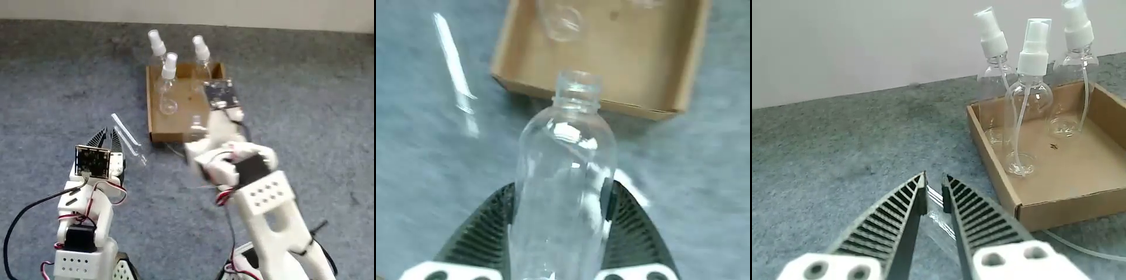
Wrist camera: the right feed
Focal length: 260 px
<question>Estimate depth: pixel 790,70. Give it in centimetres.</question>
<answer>Approximately 43.8 cm.</answer>
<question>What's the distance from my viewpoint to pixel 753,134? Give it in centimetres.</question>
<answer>About 40.1 cm.</answer>
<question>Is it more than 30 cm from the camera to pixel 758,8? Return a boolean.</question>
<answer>True</answer>
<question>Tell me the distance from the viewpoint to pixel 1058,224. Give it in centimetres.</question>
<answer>It's 21.8 cm away.</answer>
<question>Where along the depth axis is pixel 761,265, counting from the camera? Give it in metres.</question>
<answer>0.233 m.</answer>
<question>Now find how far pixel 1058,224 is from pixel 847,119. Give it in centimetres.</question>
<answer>Estimated: 31.6 cm.</answer>
